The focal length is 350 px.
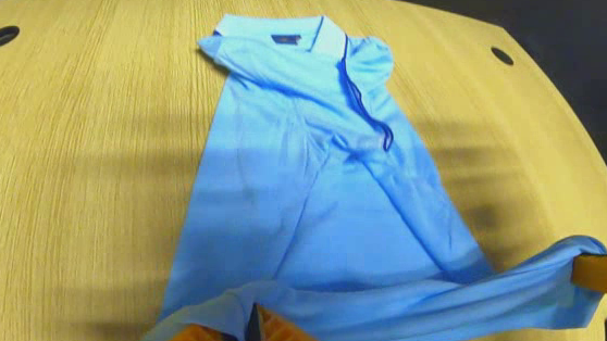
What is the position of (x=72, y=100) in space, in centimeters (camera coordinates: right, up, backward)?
(-24.2, 8.6, -30.2)

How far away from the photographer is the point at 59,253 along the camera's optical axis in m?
0.214

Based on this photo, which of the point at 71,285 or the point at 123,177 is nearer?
the point at 71,285

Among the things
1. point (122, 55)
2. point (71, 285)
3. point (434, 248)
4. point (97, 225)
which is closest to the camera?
point (71, 285)

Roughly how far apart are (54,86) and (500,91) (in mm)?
650

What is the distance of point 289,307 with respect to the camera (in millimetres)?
193

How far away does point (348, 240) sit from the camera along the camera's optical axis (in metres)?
0.285

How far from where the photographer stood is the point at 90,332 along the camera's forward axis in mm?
189

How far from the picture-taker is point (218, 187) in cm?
28.6

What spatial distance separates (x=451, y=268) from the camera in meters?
0.286

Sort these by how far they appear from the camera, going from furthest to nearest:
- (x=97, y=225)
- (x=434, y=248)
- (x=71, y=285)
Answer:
(x=434, y=248) → (x=97, y=225) → (x=71, y=285)

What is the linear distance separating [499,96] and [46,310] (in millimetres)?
657

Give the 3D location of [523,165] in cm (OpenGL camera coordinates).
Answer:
(30.9, 0.6, -41.5)

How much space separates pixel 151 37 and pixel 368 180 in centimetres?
33.6

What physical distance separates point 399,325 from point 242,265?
4.97 inches

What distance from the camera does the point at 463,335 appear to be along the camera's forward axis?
21.6cm

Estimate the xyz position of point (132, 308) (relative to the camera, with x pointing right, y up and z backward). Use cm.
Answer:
(-11.9, -11.5, -21.0)

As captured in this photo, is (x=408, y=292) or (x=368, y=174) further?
(x=368, y=174)

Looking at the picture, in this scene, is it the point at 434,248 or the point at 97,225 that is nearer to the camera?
the point at 97,225

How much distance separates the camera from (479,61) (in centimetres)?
55.4

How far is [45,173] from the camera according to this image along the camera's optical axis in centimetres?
24.8

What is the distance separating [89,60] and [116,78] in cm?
6.1

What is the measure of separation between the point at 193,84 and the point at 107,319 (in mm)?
282
